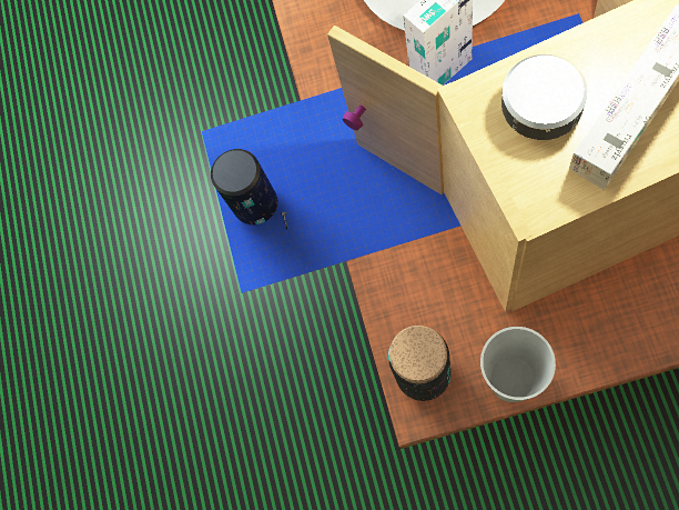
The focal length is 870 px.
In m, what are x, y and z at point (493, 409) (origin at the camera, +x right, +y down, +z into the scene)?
(0.198, 0.198, 1.121)

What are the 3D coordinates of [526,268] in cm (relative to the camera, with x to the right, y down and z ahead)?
(20.9, 1.5, 97.3)

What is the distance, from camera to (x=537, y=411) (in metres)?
1.70

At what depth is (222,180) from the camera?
3.721 ft

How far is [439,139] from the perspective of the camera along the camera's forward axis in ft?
3.44

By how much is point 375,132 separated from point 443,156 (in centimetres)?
11.5

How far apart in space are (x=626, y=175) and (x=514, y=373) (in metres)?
0.35

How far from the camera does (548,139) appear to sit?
0.90 m

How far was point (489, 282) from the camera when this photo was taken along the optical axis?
1171 mm

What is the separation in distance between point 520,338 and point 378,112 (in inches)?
12.93

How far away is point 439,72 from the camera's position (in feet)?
4.02

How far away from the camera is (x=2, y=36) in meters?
2.14

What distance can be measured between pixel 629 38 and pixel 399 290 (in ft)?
1.45

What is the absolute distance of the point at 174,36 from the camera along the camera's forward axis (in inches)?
81.54

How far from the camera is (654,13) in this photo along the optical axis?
93.0 centimetres

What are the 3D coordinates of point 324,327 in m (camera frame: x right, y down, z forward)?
(-0.031, 0.149, 1.809)
